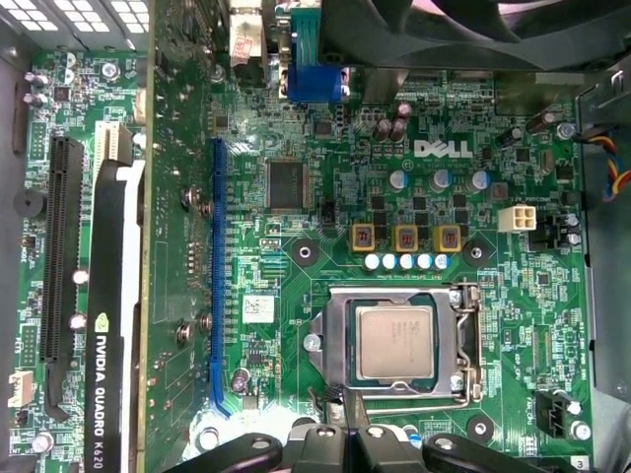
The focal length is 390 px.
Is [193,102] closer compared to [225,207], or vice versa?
[193,102]

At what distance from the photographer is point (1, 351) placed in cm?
15.6

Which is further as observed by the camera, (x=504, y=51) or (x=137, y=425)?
(x=504, y=51)

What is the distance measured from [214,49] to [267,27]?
2.4cm

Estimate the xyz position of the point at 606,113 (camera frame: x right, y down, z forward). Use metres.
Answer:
(0.128, -0.056, 0.170)

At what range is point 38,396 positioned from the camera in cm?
15.6

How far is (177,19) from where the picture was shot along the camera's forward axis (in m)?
0.113

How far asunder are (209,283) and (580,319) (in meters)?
0.161

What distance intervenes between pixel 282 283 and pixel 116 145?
3.37 inches

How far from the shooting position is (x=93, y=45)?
166 millimetres

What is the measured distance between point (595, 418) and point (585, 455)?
20 millimetres

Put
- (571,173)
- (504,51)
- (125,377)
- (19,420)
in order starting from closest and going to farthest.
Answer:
(125,377) < (504,51) < (19,420) < (571,173)

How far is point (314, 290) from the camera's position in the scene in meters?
0.166

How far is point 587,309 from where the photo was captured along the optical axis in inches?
6.95

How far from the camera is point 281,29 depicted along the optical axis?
0.499 feet

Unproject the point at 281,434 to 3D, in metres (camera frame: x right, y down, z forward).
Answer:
(-0.014, 0.080, 0.161)

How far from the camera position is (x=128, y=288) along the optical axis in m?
0.094
